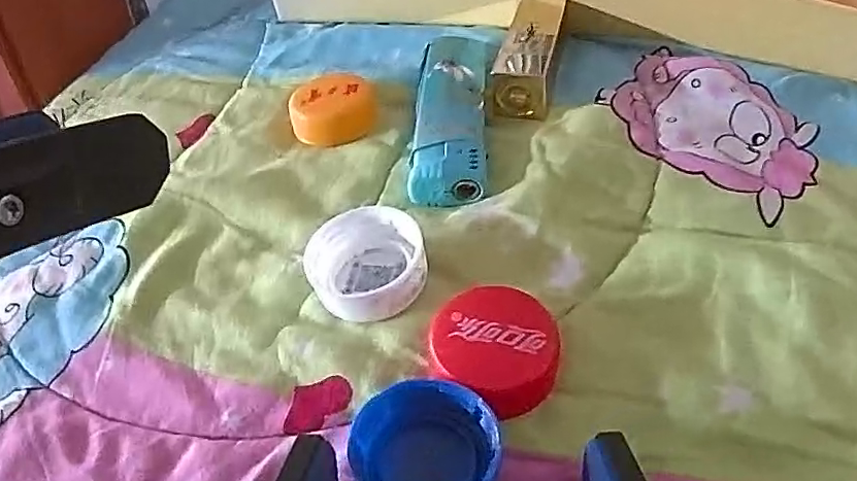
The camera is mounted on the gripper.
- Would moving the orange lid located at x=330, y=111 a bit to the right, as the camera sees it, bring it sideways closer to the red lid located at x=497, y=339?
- Yes.
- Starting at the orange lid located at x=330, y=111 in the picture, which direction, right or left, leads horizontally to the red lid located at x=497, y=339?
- Right.
